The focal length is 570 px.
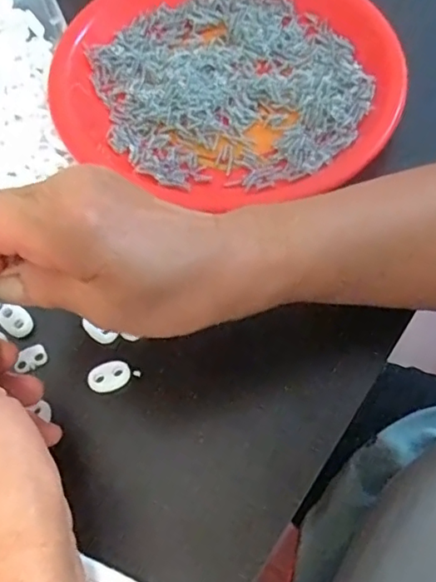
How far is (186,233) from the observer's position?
0.246 metres

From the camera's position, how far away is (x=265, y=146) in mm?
380

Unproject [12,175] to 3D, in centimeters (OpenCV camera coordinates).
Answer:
(-13.1, -7.4, 37.2)

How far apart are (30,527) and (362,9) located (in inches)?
15.50

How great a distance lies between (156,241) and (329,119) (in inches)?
7.99

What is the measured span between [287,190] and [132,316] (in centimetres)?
16.5

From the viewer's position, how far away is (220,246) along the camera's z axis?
0.809ft

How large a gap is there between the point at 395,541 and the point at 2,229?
10.27 inches

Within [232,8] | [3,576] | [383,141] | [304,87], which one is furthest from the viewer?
[232,8]

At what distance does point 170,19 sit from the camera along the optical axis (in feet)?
1.429

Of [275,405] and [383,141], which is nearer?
[383,141]

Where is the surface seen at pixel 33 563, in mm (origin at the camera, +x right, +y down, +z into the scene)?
(-62, 92, 190)

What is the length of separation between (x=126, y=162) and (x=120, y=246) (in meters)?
0.170

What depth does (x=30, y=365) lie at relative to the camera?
0.318 metres

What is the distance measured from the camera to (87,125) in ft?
1.270

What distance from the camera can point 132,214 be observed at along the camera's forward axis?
23.5 cm

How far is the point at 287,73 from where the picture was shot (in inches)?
15.97

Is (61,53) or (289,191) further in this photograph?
(61,53)

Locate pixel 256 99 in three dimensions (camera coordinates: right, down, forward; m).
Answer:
(0.027, -0.130, 0.395)

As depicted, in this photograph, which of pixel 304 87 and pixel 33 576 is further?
pixel 304 87

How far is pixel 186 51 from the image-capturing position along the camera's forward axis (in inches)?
16.41

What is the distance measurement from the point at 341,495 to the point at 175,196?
0.846 feet

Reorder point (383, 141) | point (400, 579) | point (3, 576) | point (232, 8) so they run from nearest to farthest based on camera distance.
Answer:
point (3, 576) < point (400, 579) < point (383, 141) < point (232, 8)
